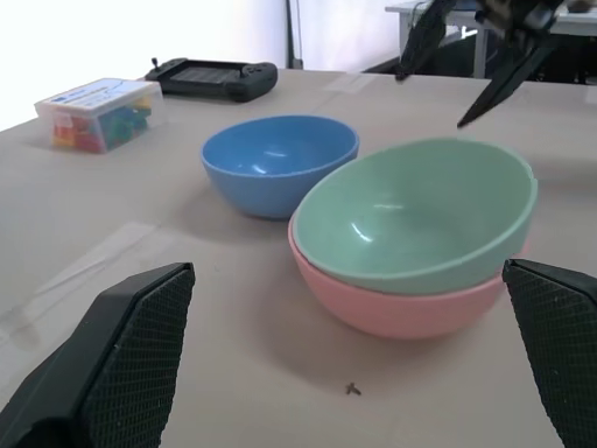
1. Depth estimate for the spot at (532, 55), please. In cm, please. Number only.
31
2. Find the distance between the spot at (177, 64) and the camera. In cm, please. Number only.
76
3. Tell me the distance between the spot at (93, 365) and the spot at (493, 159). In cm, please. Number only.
26
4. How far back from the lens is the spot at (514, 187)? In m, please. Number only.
0.26
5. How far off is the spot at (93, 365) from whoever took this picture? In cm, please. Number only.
6
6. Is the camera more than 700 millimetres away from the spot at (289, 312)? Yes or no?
no
